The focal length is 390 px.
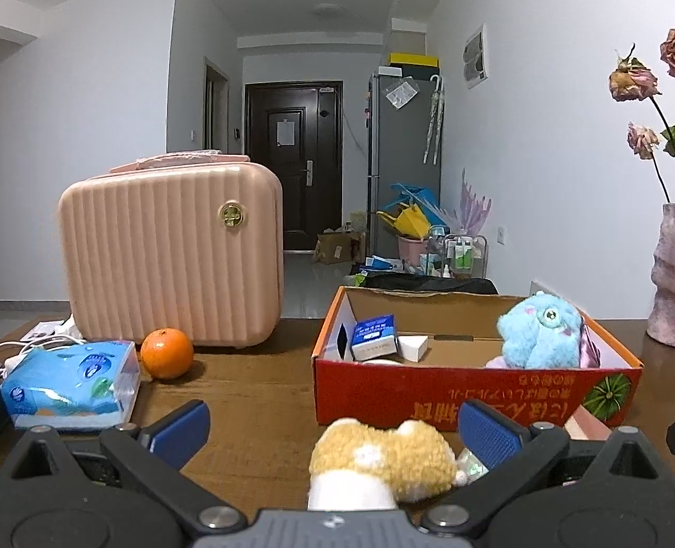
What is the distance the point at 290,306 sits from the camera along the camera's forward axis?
3039 millimetres

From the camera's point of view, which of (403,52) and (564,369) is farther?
(403,52)

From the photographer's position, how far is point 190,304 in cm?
46.3

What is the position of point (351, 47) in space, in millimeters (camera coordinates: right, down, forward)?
(173, -2741, 4154)

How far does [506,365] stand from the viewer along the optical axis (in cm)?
35.9

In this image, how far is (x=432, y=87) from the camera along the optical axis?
9.104 ft

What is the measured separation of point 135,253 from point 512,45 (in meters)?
1.869

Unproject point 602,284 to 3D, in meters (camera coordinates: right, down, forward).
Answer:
(0.824, 0.014, 1.021)

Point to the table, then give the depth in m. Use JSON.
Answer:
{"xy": [254, 402], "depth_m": 0.381}

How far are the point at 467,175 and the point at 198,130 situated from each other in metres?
2.205

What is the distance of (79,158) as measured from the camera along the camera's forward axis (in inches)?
93.82

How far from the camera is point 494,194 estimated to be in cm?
192.5

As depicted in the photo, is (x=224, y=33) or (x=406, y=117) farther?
(x=224, y=33)

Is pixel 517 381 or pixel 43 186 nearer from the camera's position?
pixel 517 381

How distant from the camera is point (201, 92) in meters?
3.033

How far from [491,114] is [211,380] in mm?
2026

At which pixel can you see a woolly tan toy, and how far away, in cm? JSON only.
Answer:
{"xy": [382, 454], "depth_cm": 23.0}

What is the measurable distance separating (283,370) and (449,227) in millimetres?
2095

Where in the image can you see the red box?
(474, 394)

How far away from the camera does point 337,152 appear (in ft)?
15.171
